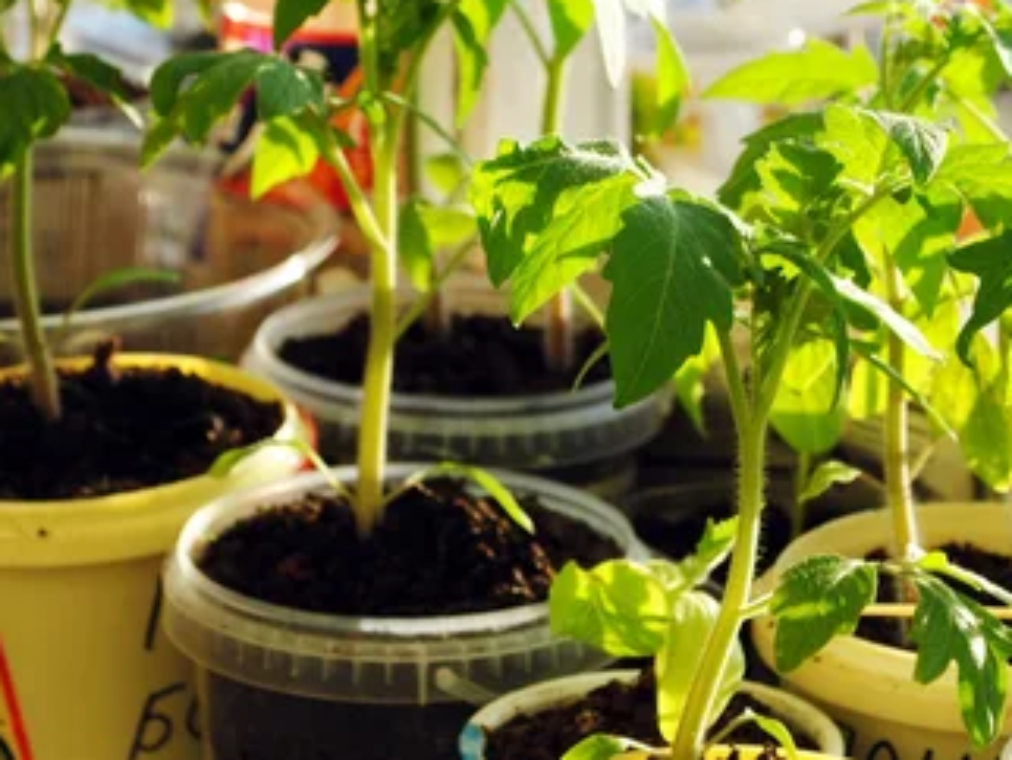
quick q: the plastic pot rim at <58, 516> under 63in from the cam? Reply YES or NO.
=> YES
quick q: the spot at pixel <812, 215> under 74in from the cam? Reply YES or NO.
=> YES
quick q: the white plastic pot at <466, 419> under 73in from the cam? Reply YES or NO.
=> YES
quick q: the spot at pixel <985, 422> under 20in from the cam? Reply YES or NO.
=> NO
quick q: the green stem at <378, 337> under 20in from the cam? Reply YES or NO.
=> NO
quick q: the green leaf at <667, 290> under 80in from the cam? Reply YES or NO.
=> YES
